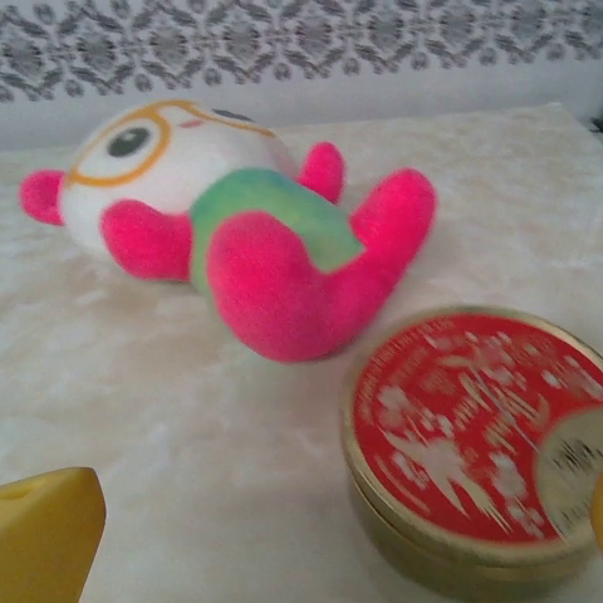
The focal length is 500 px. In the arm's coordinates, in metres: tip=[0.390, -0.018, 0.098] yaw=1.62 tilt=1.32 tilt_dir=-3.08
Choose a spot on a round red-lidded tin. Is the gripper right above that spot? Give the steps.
Round red-lidded tin: at (486, 420)
Where the gripper would land: below the picture
Error right in the picture ≈ 0.041 m
Error up in the picture ≈ 0.049 m
Picture right, in the arm's axes = (cos(yaw), sin(yaw)) = (cos(1.62), sin(1.62)) = (-0.049, 0.999)
Picture up, in the arm's axes = (-sin(yaw), cos(yaw)) = (-0.999, -0.049)
Move = error right · picture right + error up · picture up = 0.041 · (-0.049, 0.999) + 0.049 · (-0.999, -0.049) = (-0.051, 0.039) m
New position = tip + move = (0.390, -0.018) + (-0.051, 0.039) = (0.339, 0.021) m
Distance to move = √((-0.051)² + 0.039²) = 0.064 m
Lined up (within 0.02 m)? 0.064 ≥ 0.02, so no
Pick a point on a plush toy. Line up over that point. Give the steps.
Plush toy: at (182, 191)
Where the gripper would land: below the picture
Error right in the picture ≈ -0.075 m
Error up in the picture ≈ 0.158 m
Picture right, in the arm's axes = (cos(yaw), sin(yaw)) = (cos(1.62), sin(1.62)) = (-0.049, 0.999)
Picture up, in the arm's axes = (-sin(yaw), cos(yaw)) = (-0.999, -0.049)
Move = error right · picture right + error up · picture up = -0.075 · (-0.049, 0.999) + 0.158 · (-0.999, -0.049) = (-0.154, -0.083) m
New position = tip + move = (0.390, -0.018) + (-0.154, -0.083) = (0.236, -0.101) m
Distance to move = √((-0.154)² + (-0.083)²) = 0.175 m
Already lined up (within 0.02 m)? 0.175 ≥ 0.02, so no
